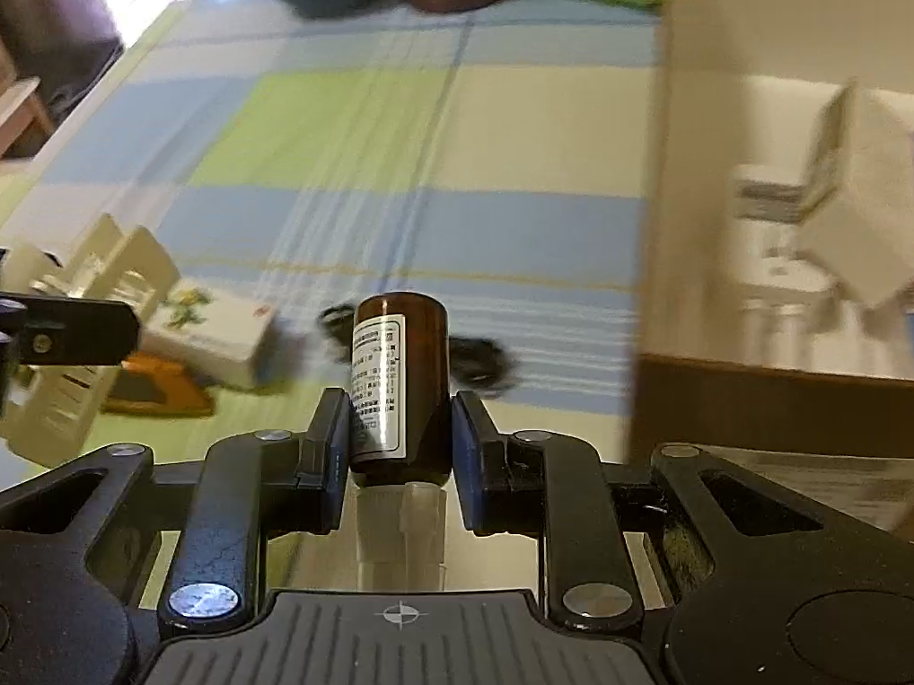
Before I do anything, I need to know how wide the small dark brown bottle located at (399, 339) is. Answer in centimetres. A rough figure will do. 2 cm.
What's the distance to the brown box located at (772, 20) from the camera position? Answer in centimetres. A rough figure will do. 40 cm.
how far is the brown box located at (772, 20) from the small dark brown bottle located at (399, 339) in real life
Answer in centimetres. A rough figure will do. 41 cm.
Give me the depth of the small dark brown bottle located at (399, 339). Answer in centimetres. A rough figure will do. 14 cm.
